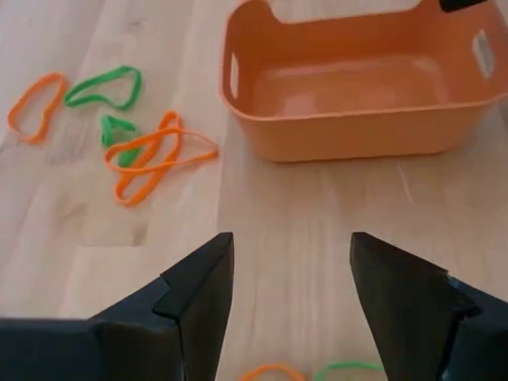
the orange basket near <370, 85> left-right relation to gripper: right
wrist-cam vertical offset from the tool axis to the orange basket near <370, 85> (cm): 4.5 up
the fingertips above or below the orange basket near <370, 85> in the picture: below
